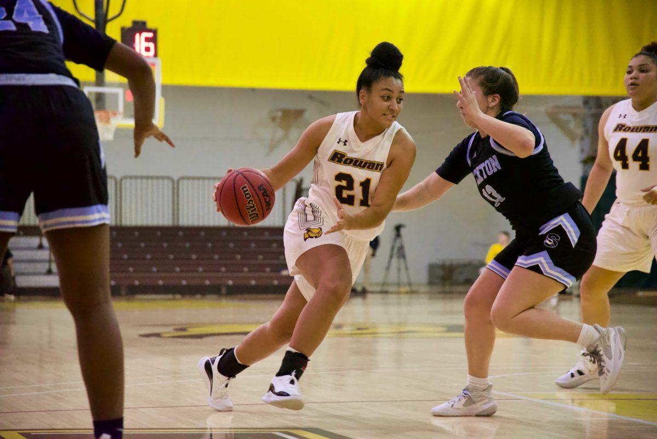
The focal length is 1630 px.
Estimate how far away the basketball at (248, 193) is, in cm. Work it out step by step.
Opposite edges: (214, 196), (275, 196)
Actual size ≈ 30.3 cm
Size in pixels = 275 − 214 = 61 px
Depth = focal length × actual size ÷ size in pixels = 1630 × 30.3 ÷ 61 = 809.7 cm
